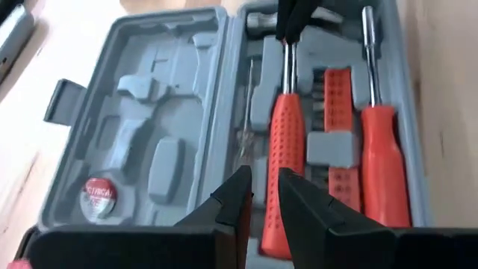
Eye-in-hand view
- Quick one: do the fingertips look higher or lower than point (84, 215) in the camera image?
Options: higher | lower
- higher
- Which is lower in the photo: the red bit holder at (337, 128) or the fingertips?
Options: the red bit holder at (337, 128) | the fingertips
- the fingertips
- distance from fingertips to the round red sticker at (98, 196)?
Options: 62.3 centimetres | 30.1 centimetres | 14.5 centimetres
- 14.5 centimetres
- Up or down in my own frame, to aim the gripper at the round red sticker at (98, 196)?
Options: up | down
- down
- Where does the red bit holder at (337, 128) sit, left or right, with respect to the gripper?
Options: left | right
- right
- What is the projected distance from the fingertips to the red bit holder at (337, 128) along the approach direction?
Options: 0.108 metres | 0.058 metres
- 0.058 metres
